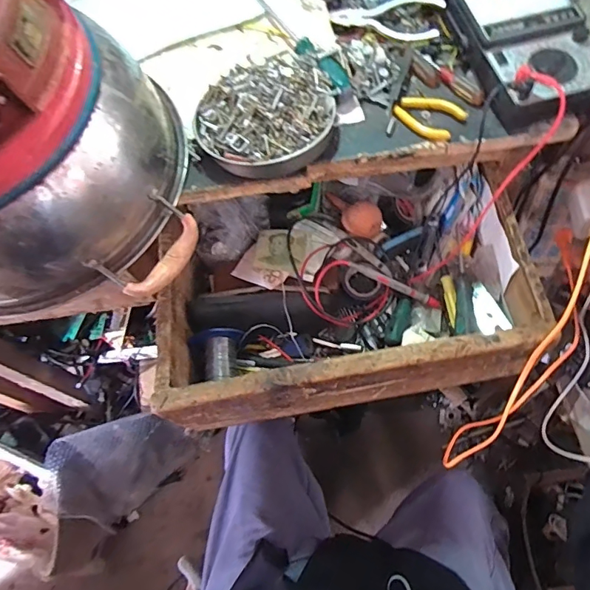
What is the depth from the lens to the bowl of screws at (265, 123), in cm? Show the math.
Edges: (194, 116), (337, 116)
Actual size across the view ≈ 14.2 cm
Size in pixels = 337 − 194 = 143 px
Focal length ≈ 460 px
Distance = focal length × actual size / size in pixels = 460 × 14.2 / 143 = 45.7 cm
